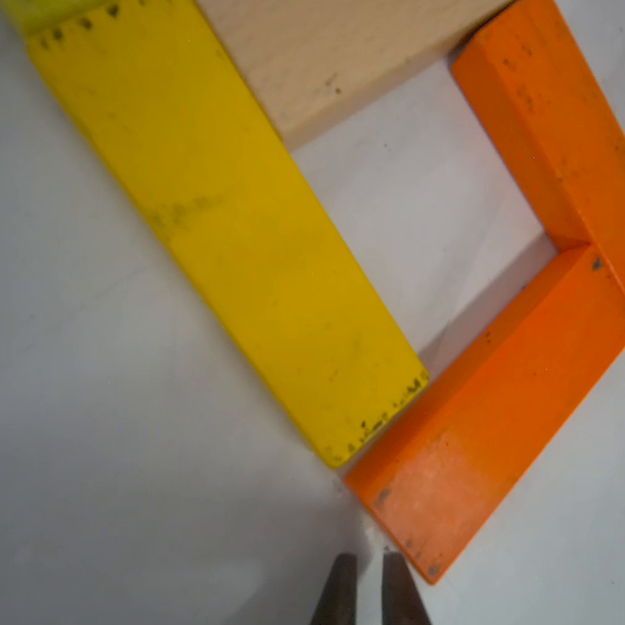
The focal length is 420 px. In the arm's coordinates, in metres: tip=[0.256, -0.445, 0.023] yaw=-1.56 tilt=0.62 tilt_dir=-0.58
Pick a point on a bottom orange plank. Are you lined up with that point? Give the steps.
Bottom orange plank: at (489, 419)
Spot straight below the gripper: (358, 564)
Gap right in the image: about 0.027 m
Gap up in the image: about 0.034 m
Image right, in the arm's axes = (cos(yaw), sin(yaw)) = (cos(-1.56), sin(-1.56)) = (0.011, -1.000)
Image up, in the arm's axes = (-sin(yaw), cos(yaw)) = (1.000, 0.011)
Move = gap right * image right + gap up * image up = 0.027 * (0.011, -1.000) + 0.034 * (1.000, 0.011) = (0.034, -0.027) m
Target = tip + move = (0.256, -0.445) + (0.034, -0.027) = (0.290, -0.472) m
Distance to move = sqrt(0.034^2 + (-0.027)^2) = 0.043 m
Lined up (within 0.02 m)? 0.043 >= 0.02, so no
